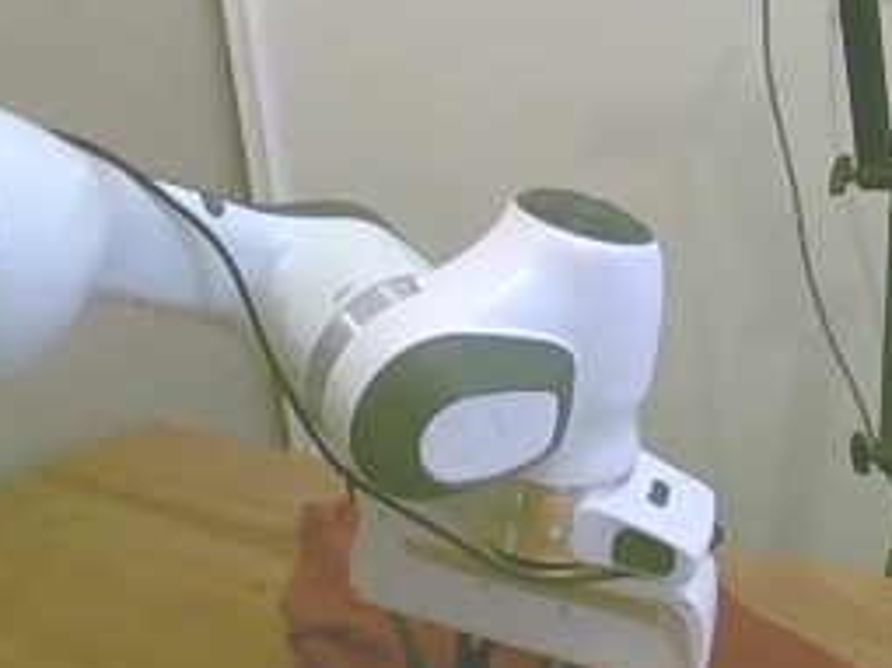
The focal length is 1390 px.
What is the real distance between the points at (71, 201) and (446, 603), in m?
0.36
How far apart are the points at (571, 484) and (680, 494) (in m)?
0.07
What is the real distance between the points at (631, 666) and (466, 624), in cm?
8.9
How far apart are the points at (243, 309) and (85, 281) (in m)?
0.17
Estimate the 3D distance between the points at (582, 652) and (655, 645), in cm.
4.0
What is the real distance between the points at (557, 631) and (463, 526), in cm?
7.5
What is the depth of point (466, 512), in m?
0.71
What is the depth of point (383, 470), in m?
0.61
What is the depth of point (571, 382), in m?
0.63
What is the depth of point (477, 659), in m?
0.77
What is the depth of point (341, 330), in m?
0.62
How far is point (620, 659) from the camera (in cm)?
72.2
